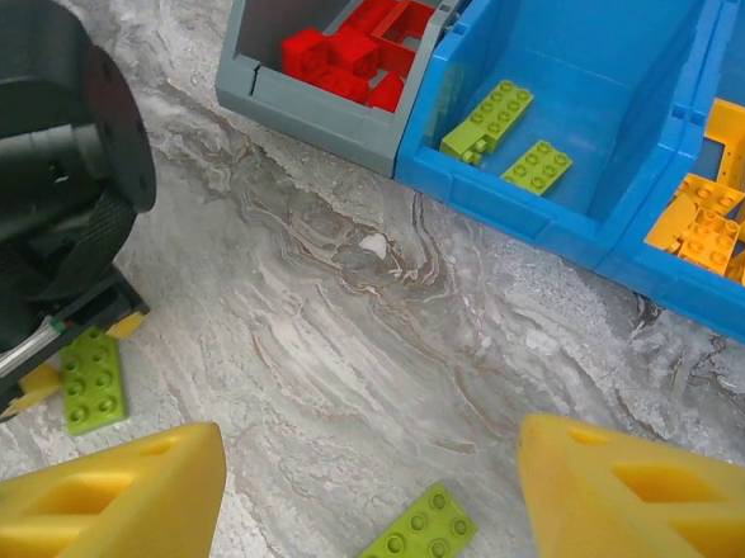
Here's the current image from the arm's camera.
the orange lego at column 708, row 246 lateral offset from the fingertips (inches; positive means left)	-9.6
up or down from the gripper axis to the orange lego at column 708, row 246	down
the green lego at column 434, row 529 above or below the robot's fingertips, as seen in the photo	below
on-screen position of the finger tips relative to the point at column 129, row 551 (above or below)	above
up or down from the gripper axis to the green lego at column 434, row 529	down
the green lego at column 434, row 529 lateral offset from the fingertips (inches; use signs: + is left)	-1.4
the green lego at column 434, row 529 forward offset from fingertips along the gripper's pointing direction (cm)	10.3
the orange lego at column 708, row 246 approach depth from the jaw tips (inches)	9.7
